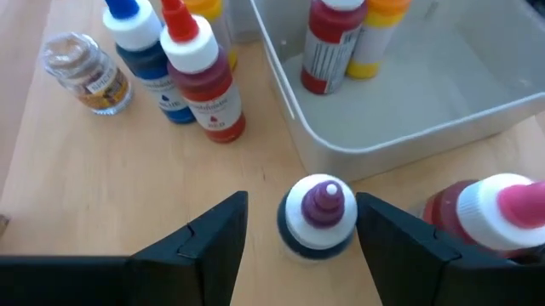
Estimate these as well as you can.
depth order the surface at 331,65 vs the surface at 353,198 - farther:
The surface at 331,65
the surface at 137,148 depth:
8.8 inches
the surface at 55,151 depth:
8.8 inches
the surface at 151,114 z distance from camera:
9.3 inches
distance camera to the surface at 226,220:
3.1 inches
